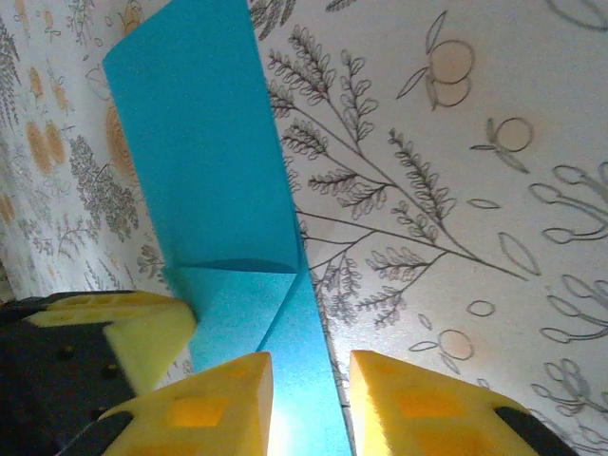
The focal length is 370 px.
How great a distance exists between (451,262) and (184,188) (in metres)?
0.114

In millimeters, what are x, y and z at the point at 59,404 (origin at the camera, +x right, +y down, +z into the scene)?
(-94, 67, 140)

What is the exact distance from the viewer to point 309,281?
0.416ft

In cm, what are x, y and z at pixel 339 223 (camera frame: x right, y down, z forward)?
(1.0, -0.1, 11.1)

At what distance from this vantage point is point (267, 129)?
4.70 inches

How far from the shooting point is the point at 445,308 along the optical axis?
9.7 cm

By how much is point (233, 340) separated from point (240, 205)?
6.6 centimetres

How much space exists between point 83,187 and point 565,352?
0.865 ft

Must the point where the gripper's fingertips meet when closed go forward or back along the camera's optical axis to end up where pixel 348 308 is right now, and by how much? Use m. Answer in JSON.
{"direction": "forward", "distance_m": 0.026}

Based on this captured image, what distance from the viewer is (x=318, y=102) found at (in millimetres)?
104

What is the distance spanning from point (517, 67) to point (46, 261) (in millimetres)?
424

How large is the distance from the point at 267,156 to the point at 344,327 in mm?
62

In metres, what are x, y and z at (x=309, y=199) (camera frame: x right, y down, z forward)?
(0.001, -0.009, 0.117)

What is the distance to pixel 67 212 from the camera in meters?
0.275

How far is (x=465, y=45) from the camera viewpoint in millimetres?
76

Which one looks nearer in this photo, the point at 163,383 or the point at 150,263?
the point at 150,263

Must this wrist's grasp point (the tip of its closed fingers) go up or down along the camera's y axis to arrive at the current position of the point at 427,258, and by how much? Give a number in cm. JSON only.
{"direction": "up", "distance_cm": 2.8}

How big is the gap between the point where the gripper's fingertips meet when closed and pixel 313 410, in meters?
0.065

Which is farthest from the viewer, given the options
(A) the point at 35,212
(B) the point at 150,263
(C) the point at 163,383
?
(A) the point at 35,212

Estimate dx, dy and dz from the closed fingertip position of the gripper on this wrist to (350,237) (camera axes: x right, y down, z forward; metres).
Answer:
(0.012, -0.033, 0.017)

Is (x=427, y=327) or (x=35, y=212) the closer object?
(x=427, y=327)

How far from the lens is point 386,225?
3.99 inches

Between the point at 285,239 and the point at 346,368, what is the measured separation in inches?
1.93

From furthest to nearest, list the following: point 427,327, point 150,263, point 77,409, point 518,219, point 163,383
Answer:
1. point 163,383
2. point 150,263
3. point 77,409
4. point 427,327
5. point 518,219

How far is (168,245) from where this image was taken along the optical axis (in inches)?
7.24

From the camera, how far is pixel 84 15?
175mm

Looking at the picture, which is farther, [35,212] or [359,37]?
[35,212]
